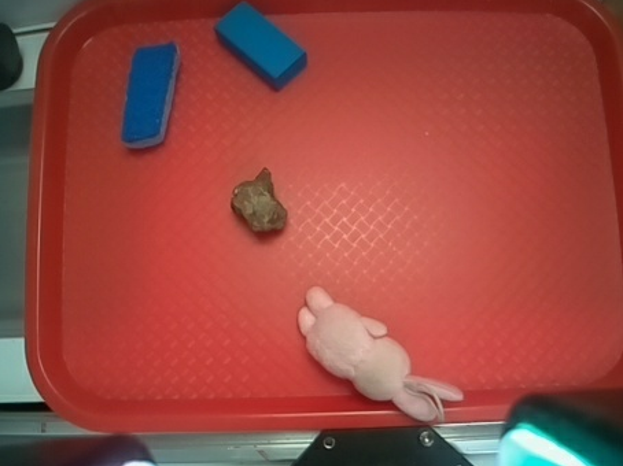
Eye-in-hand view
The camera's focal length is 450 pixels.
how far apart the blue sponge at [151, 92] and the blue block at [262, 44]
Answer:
0.081 m
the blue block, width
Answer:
0.034 m
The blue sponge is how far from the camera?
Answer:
0.293 m
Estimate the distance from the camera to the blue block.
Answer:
0.299 m
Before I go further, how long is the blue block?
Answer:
0.064 m
